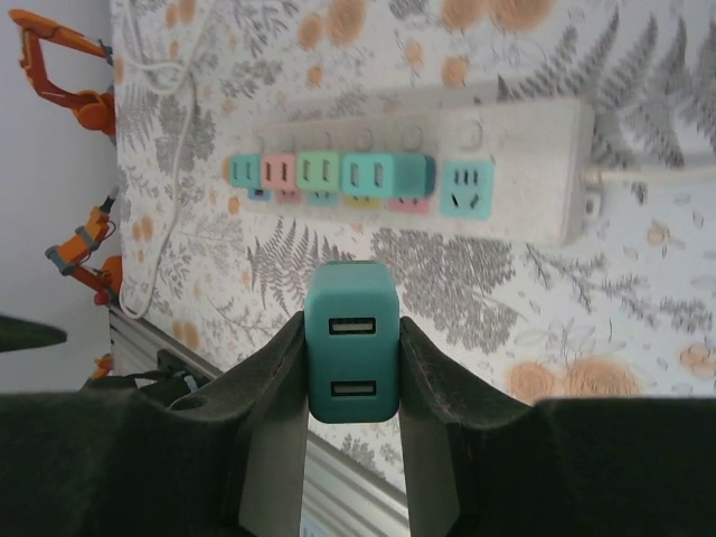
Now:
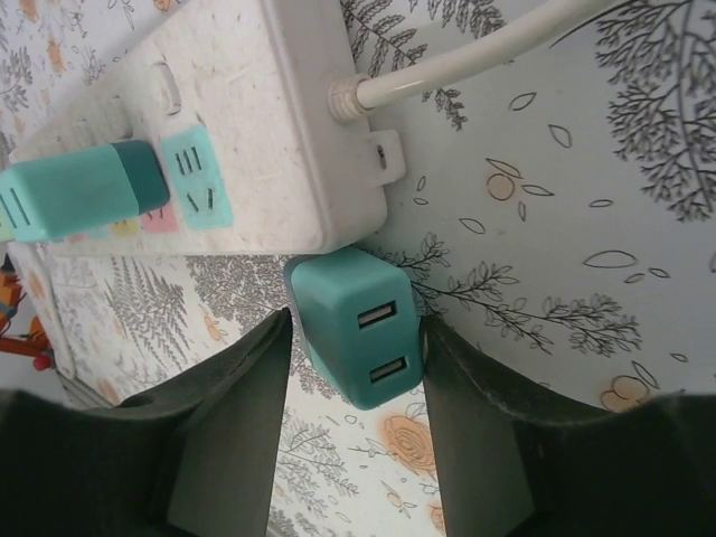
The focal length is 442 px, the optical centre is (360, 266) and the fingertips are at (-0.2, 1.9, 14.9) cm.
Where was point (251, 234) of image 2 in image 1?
[500, 227]
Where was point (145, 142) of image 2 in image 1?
[431, 158]
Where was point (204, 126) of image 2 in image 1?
[493, 163]
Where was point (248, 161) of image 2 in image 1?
[521, 190]
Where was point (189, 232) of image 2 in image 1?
[439, 217]
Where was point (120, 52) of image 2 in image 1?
[391, 95]
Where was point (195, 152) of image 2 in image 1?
[475, 174]
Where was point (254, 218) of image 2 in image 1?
[508, 220]
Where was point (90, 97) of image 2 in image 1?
[388, 120]
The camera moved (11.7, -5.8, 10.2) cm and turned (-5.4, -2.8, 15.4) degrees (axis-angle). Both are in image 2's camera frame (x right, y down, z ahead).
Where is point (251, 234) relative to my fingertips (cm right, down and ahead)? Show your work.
In image 1: (500, 227)
Lens distortion: small
With the camera's turn undone = (500, 227) rotated by (5.4, 2.8, -15.4) degrees = (505, 144)
Shift in x = 505 - 251 = 254 px
Pixels from centre = 505 - 360 = 145 px
Depth = (focal length * move right - pixels from centre * move ahead) / shift = (442 * 11.7 - 145 * 10.2) / 254 = (5171.4 - 1479) / 254 = 3692.4 / 254 = 14.5 cm
Right of the camera = (x - centre x) * depth / focal length = (251 - 360) * 14.5 / 442 = -3.6 cm
Down from the camera = (y - centre y) * depth / focal length = (234 - 266) * 14.5 / 442 = -1.0 cm
Offset = (right, down, depth) - fingertips = (-3.6, -1.0, 14.5) - (-0.2, 1.9, 14.9) = (-3.4, -2.9, -0.4) cm
Is that point where the fingertips would close? no
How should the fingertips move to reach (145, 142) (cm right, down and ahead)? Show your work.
In image 1: (431, 158)
Lens distortion: small
With the camera's turn undone = (431, 158) rotated by (5.4, 2.8, -15.4) degrees = (417, 93)
Shift in x = 417 - 145 = 272 px
Pixels from centre = 417 - 360 = 57 px
Depth = (focal length * move right - pixels from centre * move ahead) / shift = (442 * 11.7 - 57 * 10.2) / 272 = (5171.4 - 581.4) / 272 = 4590 / 272 = 16.9 cm
Right of the camera = (x - centre x) * depth / focal length = (145 - 360) * 16.9 / 442 = -8.2 cm
Down from the camera = (y - centre y) * depth / focal length = (142 - 266) * 16.9 / 442 = -4.7 cm
Offset = (right, down, depth) - fingertips = (-8.2, -4.7, 16.9) - (-0.2, 1.9, 14.9) = (-8.0, -6.6, 2.0) cm
Is that point where the fingertips would close? no
